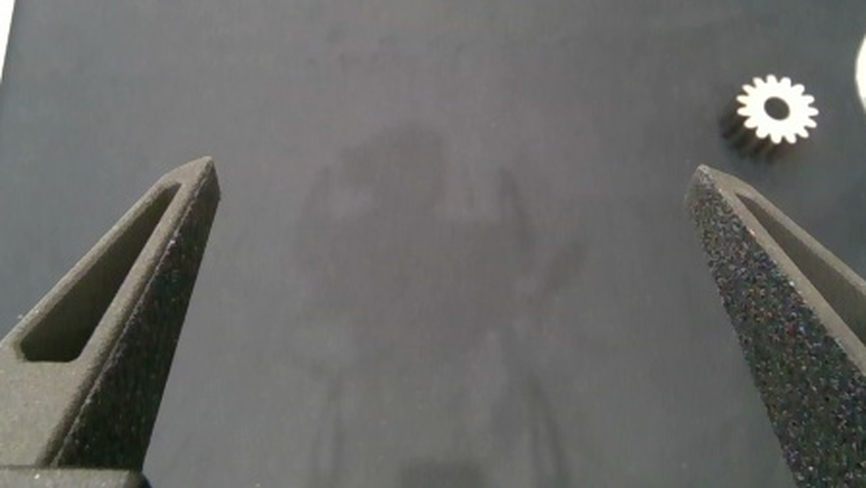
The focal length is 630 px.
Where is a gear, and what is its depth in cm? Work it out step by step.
Position in the image: (772, 120)
Endpoints: (738, 100), (807, 135)
Apparent size = √((807 − 738)² + (135 − 100)²) = 77 px
True size ≈ 4.0 cm
Distance from the camera = focal length × true size ÷ apparent size = 630 × 4.0 ÷ 77 = 32.7 cm
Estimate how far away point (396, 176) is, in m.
0.369
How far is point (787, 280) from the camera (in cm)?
9.2
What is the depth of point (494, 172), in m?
0.368
